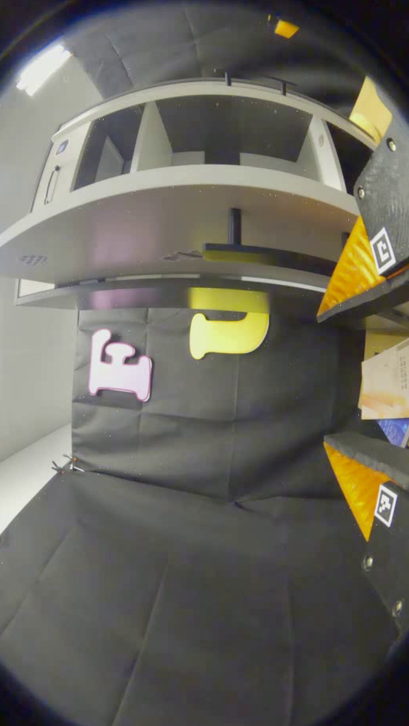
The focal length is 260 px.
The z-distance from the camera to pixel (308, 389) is 0.814 m.
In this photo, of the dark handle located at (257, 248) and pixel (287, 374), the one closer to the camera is the dark handle located at (257, 248).
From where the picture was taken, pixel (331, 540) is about 0.558 m away.
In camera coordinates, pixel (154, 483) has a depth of 0.878 m.
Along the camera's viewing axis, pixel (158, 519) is 0.715 m out.
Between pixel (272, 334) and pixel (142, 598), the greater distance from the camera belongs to pixel (272, 334).
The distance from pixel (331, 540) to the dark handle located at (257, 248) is 0.857 m.
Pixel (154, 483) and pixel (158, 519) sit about 0.179 m from each other.
